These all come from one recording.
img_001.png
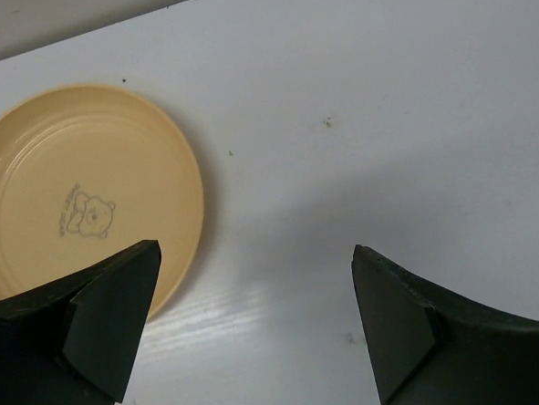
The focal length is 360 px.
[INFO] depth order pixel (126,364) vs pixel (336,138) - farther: pixel (336,138)
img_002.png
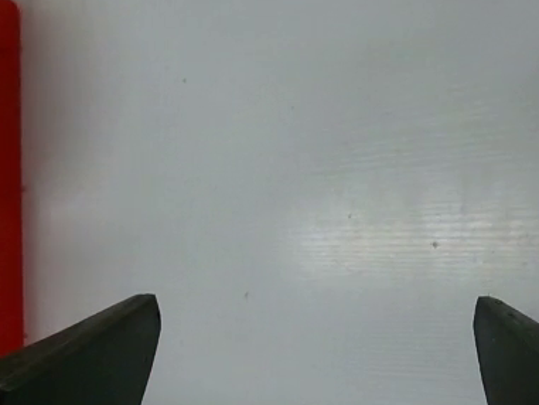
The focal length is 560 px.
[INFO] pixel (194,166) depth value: 17.3 in
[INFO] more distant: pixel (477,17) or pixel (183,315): pixel (183,315)
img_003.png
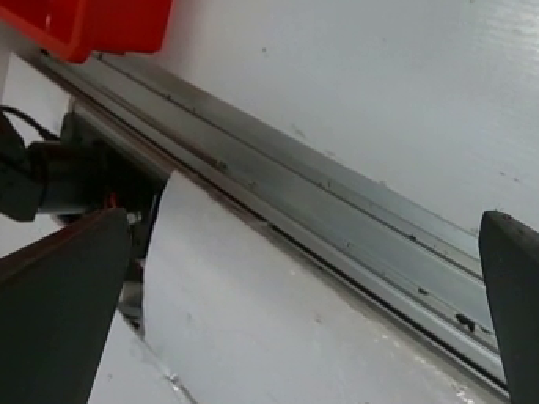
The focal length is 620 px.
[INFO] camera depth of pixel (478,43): 11.2 in
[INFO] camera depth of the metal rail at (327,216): 14.8 in
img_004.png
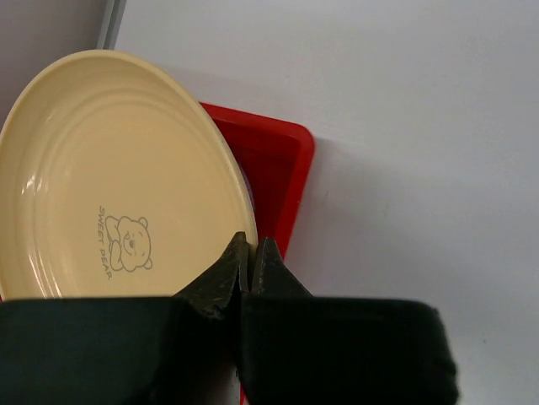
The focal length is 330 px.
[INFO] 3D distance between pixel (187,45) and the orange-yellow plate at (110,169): 10.2 in
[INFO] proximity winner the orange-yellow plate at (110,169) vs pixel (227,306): pixel (227,306)
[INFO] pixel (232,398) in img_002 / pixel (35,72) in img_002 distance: 14.9 in
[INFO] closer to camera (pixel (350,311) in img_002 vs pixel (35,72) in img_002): pixel (350,311) in img_002
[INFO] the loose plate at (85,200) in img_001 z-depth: 11.5 in
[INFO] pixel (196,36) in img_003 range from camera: 18.4 in
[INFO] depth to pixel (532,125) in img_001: 11.0 in
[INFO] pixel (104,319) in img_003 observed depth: 5.6 in
